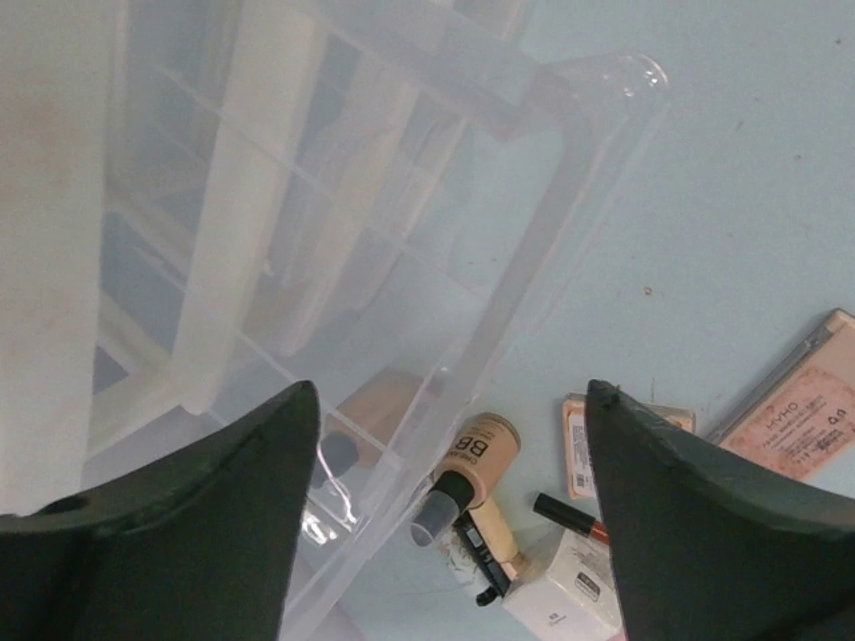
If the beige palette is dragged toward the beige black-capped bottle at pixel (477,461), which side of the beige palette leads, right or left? left
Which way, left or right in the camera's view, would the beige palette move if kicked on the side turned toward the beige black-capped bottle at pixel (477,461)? right
